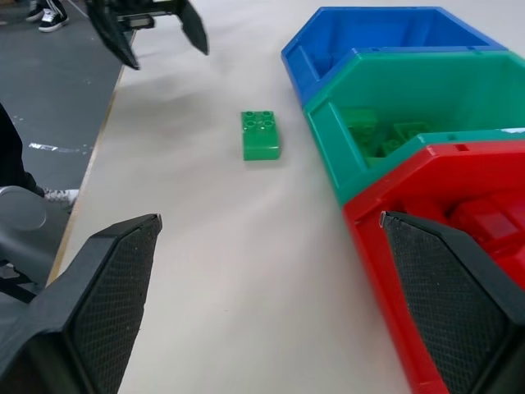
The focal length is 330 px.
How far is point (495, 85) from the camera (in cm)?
27.5
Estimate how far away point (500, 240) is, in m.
0.17
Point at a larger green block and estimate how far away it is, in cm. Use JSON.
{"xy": [481, 90], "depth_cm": 28.3}
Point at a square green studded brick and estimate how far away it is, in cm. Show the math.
Position in the image: (261, 145)
Endpoints: (243, 136), (277, 134)
Size in the image = √((277 − 243)² + (136 − 134)²) = 34 px
True size ≈ 3.1 cm
Distance = focal length × true size / size in the image = 330 × 3.1 / 34 = 30.1 cm
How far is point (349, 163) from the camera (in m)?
0.23
